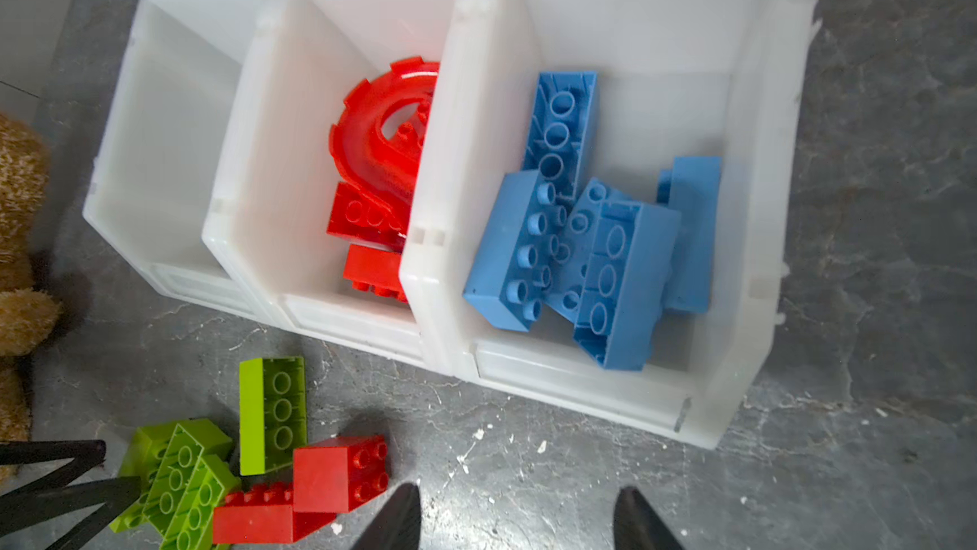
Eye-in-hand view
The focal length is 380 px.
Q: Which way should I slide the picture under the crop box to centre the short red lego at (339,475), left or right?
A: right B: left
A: A
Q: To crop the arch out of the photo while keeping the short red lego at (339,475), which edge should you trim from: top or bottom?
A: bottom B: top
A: B
